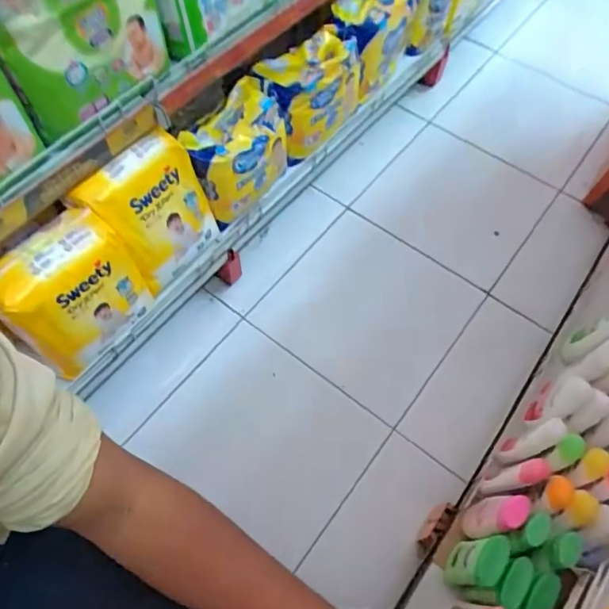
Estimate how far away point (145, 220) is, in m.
0.813
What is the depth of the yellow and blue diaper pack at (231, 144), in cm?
95.0
